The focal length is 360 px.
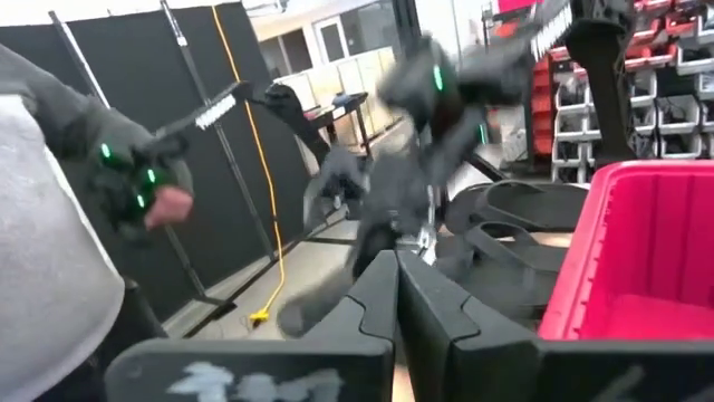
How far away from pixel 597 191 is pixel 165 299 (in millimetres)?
2655

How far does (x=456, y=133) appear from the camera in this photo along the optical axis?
0.365 m

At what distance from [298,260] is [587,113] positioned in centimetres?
218.6

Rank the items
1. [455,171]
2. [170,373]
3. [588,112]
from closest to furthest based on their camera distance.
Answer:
[170,373] < [455,171] < [588,112]

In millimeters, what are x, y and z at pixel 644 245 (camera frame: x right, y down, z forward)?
(375, 53, 470)

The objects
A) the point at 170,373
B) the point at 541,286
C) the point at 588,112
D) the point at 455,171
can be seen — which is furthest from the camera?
the point at 588,112

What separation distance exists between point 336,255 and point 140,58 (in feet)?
5.818

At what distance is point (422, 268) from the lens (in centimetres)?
9.0

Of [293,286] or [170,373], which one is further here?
[293,286]

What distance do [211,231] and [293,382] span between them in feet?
9.095

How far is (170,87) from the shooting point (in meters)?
2.228

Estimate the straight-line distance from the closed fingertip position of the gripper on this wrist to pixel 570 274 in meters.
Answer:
0.275

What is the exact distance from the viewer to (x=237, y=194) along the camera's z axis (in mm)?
2689

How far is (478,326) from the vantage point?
0.061 meters

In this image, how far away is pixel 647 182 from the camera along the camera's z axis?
17.19 inches

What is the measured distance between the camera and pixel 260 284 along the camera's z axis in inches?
104.49

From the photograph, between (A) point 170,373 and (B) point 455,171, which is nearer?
(A) point 170,373

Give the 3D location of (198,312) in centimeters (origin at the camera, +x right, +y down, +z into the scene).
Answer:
(-111.3, 74.4, 249.0)

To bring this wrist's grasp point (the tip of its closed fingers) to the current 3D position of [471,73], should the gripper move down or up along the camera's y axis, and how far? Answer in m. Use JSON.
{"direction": "up", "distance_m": 0.147}

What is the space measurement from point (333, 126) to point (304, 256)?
1469 millimetres

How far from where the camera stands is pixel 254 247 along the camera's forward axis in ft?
9.355

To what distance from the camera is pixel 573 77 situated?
7.229 feet

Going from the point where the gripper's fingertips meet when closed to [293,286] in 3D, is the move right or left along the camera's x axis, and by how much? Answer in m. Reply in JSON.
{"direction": "left", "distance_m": 0.458}

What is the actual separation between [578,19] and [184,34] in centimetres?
238.5

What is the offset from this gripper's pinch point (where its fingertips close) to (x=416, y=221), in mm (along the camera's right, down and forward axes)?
(47, -1, 254)

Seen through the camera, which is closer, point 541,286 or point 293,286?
point 541,286

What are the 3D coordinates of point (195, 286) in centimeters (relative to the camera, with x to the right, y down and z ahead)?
(-115.9, 58.2, 256.0)
